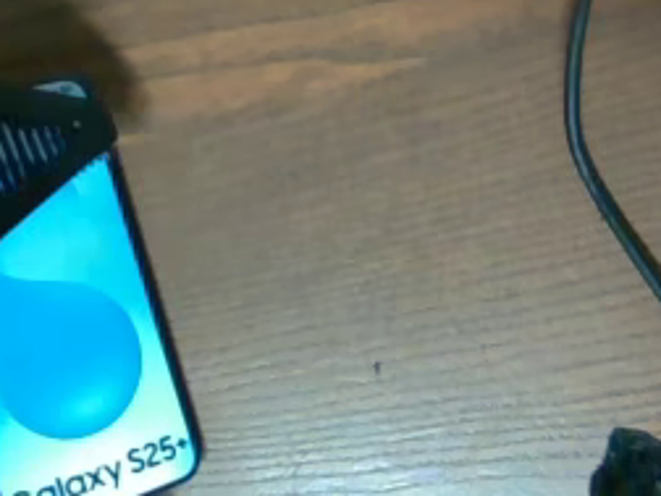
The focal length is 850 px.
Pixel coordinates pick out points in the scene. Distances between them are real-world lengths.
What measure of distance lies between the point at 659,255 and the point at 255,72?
14.7cm

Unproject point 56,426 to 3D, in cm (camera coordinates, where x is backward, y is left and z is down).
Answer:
(-31.8, 10.6, 6.9)

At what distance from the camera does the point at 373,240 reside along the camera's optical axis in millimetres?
305

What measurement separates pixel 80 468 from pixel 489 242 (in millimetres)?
172

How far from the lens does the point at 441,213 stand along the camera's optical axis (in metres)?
0.30

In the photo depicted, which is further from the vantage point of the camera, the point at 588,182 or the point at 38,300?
the point at 38,300

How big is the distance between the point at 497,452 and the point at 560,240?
0.07 metres

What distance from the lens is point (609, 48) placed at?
11.50 inches

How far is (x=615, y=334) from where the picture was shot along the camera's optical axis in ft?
0.96

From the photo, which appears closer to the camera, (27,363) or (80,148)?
(80,148)

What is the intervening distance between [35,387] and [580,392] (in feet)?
0.64

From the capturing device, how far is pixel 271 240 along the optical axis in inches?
12.28

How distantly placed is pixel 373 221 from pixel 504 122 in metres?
0.05

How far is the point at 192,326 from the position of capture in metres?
0.32

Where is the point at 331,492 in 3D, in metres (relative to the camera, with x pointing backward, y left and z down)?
(-0.310, 0.001, 0.087)

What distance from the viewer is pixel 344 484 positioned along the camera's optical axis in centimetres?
30.9

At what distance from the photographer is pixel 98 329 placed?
0.32m

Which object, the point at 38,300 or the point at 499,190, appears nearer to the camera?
the point at 499,190

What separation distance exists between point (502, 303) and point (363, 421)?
0.06m

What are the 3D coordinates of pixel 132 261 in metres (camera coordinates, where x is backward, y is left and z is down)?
(-0.312, 0.074, 0.005)

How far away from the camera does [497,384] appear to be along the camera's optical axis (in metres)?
0.30
